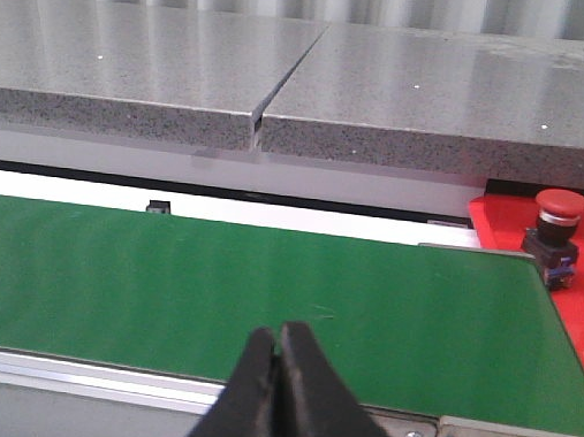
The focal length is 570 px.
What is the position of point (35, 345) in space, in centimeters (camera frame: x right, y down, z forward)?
(-12.3, 6.1, 27.0)

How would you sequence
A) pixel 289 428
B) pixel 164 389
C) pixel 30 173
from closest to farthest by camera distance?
pixel 289 428, pixel 164 389, pixel 30 173

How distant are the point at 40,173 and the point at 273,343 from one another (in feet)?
1.915

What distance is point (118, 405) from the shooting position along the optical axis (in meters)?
0.270

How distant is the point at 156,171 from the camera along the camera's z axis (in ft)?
1.929

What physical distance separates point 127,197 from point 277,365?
1.649 ft

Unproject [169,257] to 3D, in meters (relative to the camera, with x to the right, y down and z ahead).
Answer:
(-0.075, 0.024, 0.347)

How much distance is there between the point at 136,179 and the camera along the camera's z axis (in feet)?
1.954

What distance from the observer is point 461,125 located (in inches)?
20.91

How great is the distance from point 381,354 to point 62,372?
0.153 m

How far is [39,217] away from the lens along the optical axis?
1.242 ft

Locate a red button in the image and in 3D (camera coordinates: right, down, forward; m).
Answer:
(556, 219), at (0.198, 0.000, 0.434)

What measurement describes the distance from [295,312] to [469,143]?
279mm

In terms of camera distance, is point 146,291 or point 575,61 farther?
point 575,61

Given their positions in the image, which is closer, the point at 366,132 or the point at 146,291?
the point at 146,291

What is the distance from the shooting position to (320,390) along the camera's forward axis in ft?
0.283

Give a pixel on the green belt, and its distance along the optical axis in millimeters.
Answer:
(232,286), 323 millimeters

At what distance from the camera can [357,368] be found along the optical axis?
0.273m

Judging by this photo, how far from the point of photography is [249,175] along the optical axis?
57.3 cm
